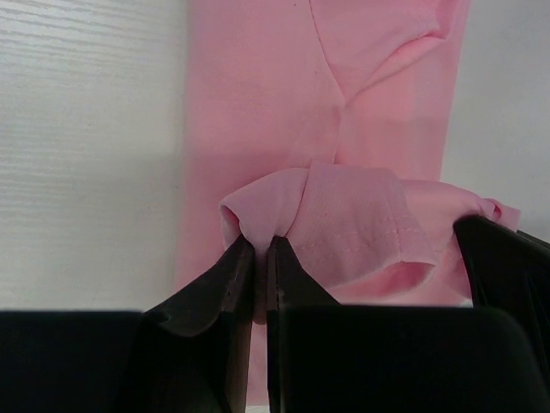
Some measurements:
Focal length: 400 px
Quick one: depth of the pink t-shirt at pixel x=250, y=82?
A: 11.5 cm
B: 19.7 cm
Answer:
B: 19.7 cm
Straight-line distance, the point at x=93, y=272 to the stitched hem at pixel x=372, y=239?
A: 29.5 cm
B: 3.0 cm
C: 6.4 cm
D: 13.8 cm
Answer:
D: 13.8 cm
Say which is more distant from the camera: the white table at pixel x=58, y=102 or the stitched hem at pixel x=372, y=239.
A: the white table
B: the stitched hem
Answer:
A: the white table
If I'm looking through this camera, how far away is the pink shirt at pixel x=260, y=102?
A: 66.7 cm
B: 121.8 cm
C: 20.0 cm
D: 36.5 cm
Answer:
C: 20.0 cm
